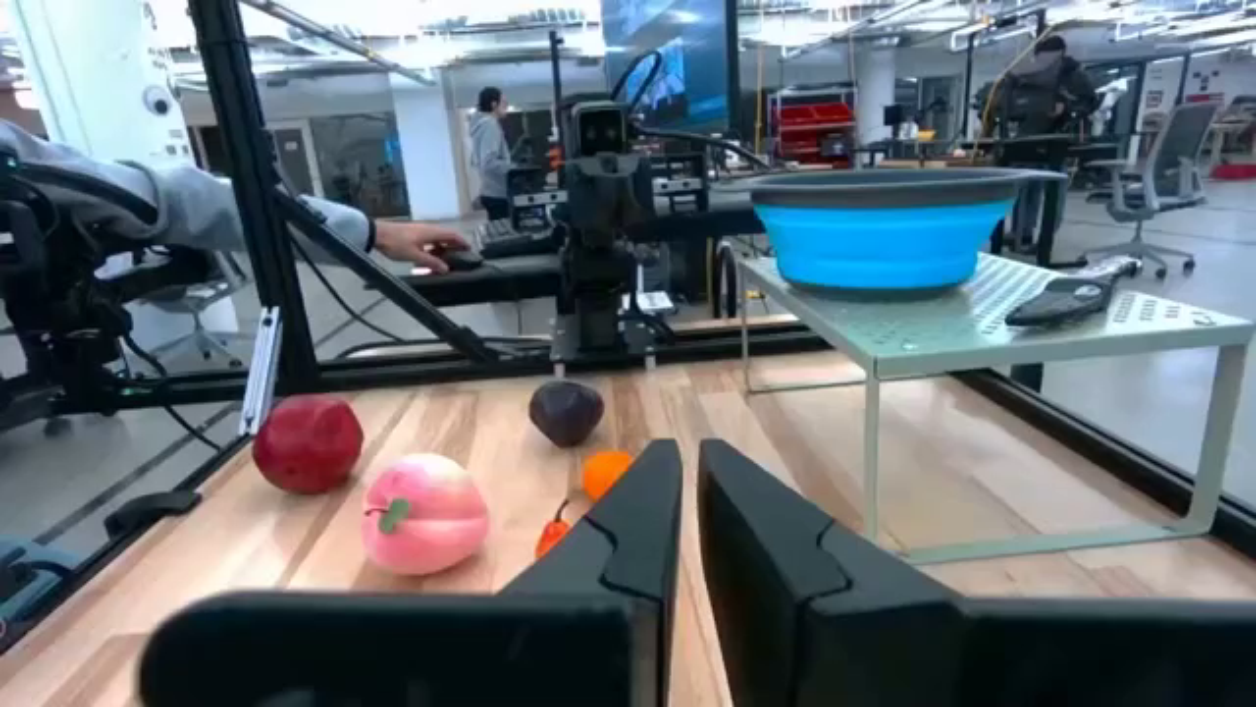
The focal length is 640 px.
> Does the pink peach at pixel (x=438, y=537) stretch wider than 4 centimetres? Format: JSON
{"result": true}
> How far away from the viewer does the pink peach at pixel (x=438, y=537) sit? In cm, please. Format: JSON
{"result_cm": 38.5}
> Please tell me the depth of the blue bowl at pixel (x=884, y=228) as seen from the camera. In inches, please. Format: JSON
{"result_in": 15.7}
